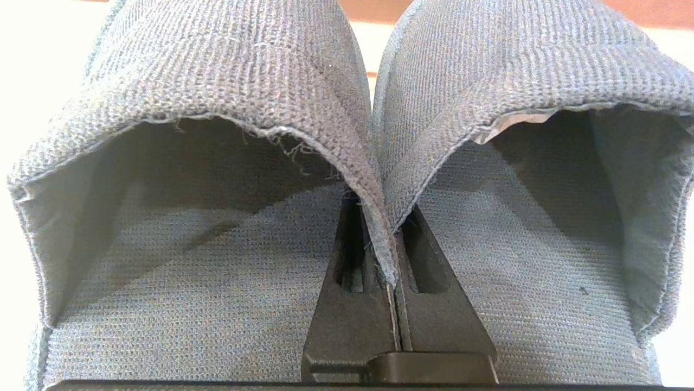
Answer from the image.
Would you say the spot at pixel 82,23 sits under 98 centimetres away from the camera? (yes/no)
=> yes
